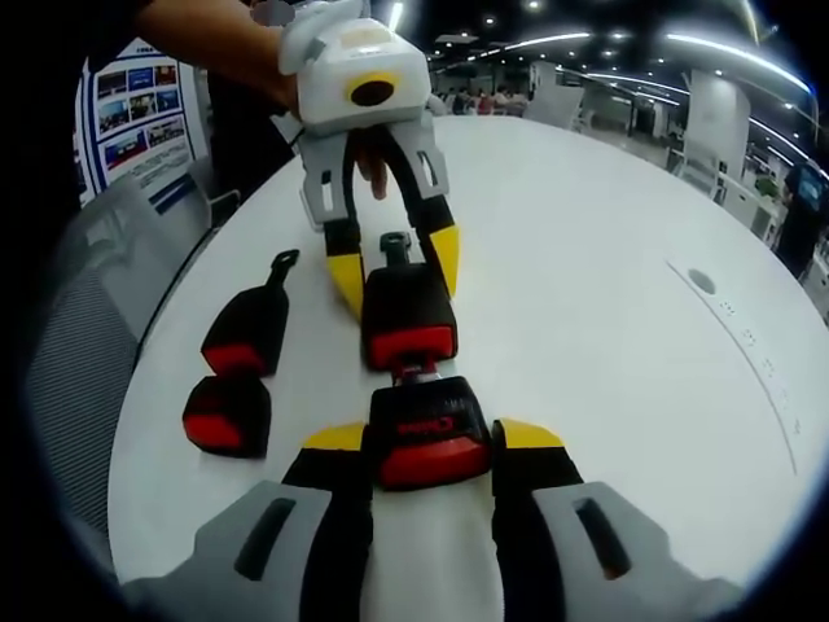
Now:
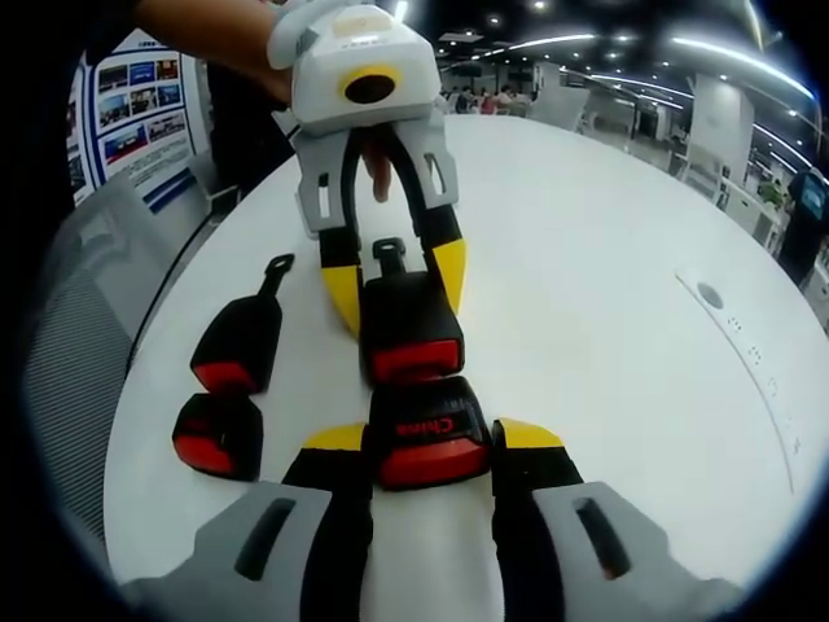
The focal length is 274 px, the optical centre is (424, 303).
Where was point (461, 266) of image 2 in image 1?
[456, 251]
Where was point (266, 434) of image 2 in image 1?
[273, 414]
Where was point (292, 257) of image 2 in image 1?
[296, 252]
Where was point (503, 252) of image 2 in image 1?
[499, 242]
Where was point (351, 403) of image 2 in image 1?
[356, 382]
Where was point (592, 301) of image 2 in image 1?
[586, 285]
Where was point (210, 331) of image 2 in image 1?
[220, 318]
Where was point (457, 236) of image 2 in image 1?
[450, 223]
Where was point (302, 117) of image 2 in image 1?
[310, 118]
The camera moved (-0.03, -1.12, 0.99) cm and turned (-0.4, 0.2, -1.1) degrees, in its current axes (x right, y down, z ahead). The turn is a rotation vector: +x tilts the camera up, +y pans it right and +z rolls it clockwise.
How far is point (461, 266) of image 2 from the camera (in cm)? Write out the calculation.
In image 1: (456, 251)
Lens distortion: small
Corrected for the turn = (456, 251) rotated by (0.4, -0.2, 1.1) degrees = (456, 250)
Shift in y = 250 - 266 = -16 px
Pixels from centre = 250 - 303 = -53 px
Depth = (focal length * move down - pixels from centre * move ahead) / shift = (274 * (-1.12) - (-53) * 0.99) / (-16) = (-306.88 - (-52.47)) / (-16) = -254.41 / (-16) = 15.9 cm
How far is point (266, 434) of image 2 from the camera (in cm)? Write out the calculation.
In image 1: (273, 414)
Lens distortion: too large to triangulate
Depth by eye ~ 12.1 cm
